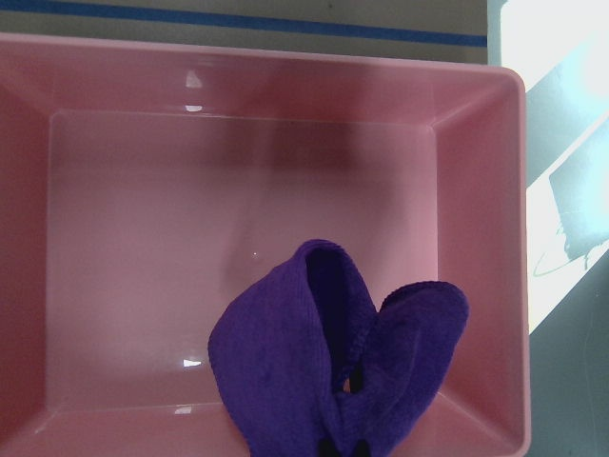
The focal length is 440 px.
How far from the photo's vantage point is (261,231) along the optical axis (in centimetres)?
34.4

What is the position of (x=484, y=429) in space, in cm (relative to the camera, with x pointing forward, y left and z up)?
(30.2, -12.3, -13.9)

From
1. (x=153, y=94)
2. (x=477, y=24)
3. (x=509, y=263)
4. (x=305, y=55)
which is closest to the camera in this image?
(x=305, y=55)

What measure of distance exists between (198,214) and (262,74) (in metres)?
0.12

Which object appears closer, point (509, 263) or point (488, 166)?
point (509, 263)

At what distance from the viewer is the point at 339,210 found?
355 mm

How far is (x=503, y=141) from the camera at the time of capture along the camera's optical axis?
28.6cm

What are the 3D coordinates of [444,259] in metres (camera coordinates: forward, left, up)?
(0.358, -0.113, -0.026)

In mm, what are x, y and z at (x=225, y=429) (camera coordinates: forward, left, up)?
(307, 56, -142)

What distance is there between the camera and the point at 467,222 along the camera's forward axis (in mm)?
327

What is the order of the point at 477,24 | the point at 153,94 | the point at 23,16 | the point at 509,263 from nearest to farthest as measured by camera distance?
the point at 509,263 → the point at 153,94 → the point at 23,16 → the point at 477,24

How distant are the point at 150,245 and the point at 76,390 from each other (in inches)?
4.60

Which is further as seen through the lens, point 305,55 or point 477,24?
point 477,24

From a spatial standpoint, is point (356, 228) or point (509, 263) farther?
point (356, 228)

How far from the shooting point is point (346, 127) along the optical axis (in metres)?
0.36

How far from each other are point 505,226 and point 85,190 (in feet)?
0.97

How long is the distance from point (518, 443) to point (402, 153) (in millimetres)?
222

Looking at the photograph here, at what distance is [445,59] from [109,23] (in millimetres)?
272

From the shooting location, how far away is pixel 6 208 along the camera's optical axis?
26.6cm

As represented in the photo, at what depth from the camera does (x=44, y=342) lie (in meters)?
0.31

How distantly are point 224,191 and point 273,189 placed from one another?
0.04 meters

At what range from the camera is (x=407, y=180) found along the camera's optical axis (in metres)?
0.37

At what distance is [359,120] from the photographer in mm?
357
